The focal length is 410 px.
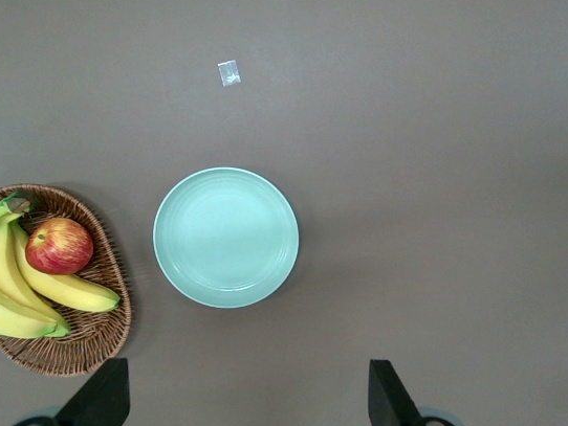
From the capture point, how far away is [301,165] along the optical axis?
1.852 feet

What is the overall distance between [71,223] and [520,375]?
695 mm

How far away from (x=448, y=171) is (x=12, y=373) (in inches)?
27.90

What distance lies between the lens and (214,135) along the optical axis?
0.55 m

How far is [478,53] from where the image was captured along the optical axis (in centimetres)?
54.8

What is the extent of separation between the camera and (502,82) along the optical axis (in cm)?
55.6

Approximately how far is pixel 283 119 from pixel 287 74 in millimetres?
59

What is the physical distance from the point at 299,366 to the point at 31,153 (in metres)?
0.49

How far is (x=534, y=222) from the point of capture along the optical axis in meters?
0.59

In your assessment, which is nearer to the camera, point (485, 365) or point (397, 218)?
point (397, 218)

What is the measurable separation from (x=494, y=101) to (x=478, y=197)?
5.27 inches

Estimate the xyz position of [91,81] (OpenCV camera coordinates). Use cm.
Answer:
(-25.6, -17.6, 53.3)

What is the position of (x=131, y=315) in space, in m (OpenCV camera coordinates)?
(-0.225, 0.151, 0.590)

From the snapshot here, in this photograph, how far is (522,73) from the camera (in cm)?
55.5

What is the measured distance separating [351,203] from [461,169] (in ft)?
0.53

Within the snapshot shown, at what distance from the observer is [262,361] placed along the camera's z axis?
61.2 cm

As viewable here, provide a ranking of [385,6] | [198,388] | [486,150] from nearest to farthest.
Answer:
[385,6], [486,150], [198,388]

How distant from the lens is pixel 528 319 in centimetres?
61.8

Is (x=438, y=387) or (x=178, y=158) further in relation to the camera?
(x=438, y=387)

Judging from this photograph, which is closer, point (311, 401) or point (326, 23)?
point (326, 23)

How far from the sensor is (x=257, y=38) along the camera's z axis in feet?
1.75

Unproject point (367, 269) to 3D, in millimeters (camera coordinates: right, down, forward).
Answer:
(121, 82, 594)

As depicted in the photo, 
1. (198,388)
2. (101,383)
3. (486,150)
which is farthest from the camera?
(198,388)
